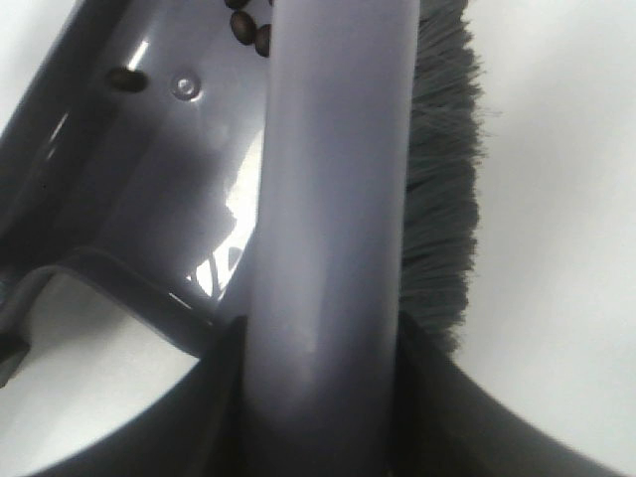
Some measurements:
Seen from the camera, the spot at pixel (489, 38) lies at a depth of 16.8 cm.
The spot at pixel (250, 324) lies at roughly 9.8 cm from the camera.
The picture puts the spot at pixel (116, 440) at a depth of 7.0 cm.
